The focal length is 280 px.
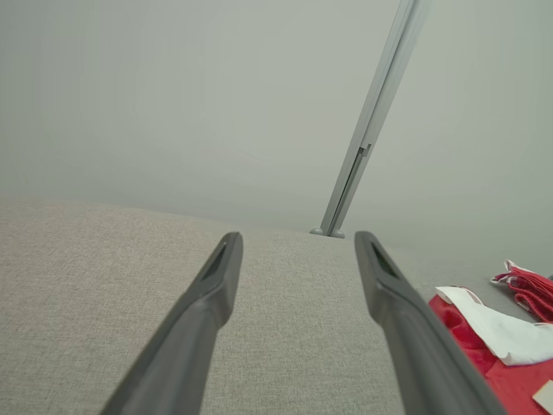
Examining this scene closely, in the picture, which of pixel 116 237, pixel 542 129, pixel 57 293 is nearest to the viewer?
pixel 57 293

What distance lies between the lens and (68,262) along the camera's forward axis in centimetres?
29.4

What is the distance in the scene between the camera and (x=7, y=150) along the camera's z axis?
0.622 meters

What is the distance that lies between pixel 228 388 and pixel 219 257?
160 mm

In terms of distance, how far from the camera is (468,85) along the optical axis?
66.3cm

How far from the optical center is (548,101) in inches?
27.20

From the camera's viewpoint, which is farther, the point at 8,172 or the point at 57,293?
the point at 8,172

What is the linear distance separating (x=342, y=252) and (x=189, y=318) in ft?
1.284

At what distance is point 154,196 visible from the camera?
2.311 ft

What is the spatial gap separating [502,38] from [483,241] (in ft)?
1.986

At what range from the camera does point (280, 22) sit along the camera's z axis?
0.569 meters

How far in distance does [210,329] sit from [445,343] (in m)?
0.057

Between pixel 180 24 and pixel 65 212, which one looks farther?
pixel 180 24

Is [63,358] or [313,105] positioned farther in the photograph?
[313,105]

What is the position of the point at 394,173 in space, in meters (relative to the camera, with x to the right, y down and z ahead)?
(0.321, -0.092, 0.756)

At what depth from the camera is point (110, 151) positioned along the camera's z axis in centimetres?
64.8

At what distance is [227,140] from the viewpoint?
66.6 cm

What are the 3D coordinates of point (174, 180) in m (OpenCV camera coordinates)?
(-0.236, -0.063, 0.694)

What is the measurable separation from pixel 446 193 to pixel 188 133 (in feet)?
2.360

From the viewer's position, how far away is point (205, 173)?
0.694 metres

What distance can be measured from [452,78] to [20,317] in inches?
33.73

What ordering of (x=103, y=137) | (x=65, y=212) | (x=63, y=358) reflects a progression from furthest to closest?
(x=103, y=137) → (x=65, y=212) → (x=63, y=358)

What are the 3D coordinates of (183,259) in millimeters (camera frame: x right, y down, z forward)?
(-104, 59, 337)
